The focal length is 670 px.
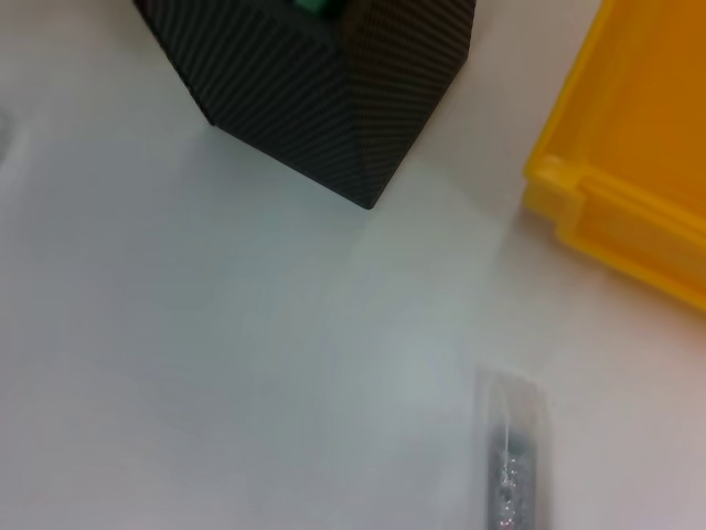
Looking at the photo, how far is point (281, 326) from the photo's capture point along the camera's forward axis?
8.95 inches

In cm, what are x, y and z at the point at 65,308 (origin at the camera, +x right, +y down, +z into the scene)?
(-10.2, 1.5, 23.4)

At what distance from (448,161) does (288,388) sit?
98 millimetres

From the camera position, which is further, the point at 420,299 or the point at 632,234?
the point at 420,299

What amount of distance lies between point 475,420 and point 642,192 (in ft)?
0.289

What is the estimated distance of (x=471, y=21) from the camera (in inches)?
8.82

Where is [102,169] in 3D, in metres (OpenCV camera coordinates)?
(-0.096, -0.036, 0.249)

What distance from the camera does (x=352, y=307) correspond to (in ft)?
0.746

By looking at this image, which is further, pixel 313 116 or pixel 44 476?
pixel 44 476

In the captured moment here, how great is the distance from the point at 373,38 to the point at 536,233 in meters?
0.104

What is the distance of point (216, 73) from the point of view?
198mm

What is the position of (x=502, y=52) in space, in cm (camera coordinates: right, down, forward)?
(5.3, -8.0, 25.1)

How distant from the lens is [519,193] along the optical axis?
235 mm

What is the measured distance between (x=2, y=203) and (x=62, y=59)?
0.206 ft

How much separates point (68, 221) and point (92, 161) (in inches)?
0.95

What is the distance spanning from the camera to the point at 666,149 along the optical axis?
0.234 metres

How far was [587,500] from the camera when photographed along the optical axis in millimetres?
205

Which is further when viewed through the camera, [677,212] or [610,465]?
[610,465]

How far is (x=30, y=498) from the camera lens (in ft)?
0.711

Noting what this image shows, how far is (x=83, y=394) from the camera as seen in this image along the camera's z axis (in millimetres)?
225
